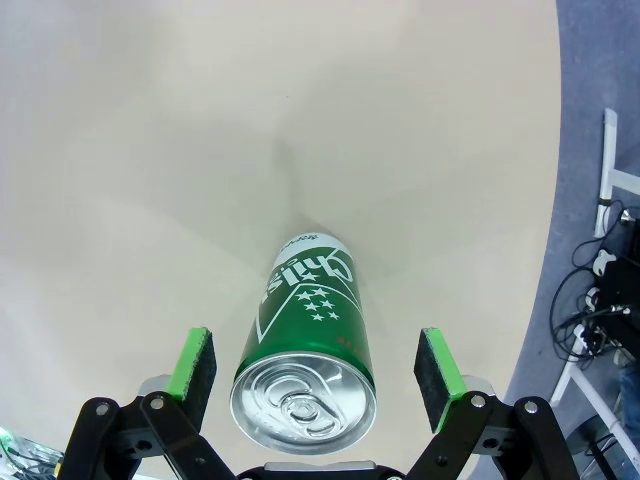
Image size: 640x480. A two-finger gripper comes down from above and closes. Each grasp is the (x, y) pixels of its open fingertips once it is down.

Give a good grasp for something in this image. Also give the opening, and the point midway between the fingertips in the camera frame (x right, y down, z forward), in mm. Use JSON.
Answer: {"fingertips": [[219, 351], [390, 364]], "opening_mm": 72, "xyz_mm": [-7, 46, 144]}

